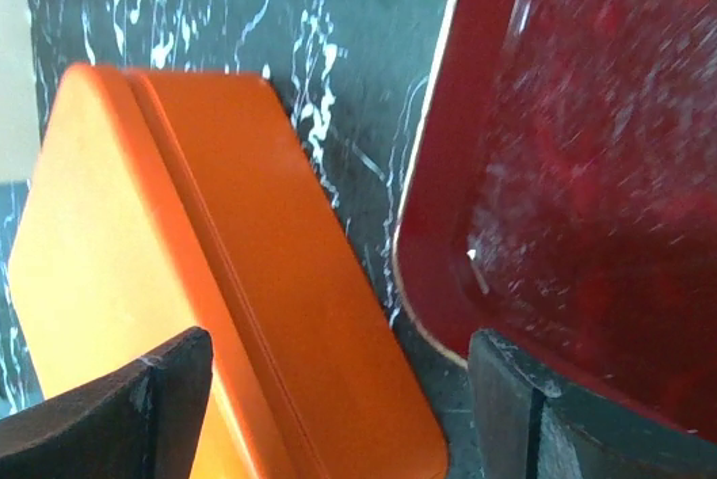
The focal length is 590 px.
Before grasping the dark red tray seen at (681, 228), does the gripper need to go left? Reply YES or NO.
NO
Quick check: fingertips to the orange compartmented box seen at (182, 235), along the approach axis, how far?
41 mm along the approach axis.
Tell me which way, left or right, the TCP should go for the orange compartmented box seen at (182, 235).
It's left for the orange compartmented box seen at (182, 235).
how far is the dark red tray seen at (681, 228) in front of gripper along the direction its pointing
14 mm or so.
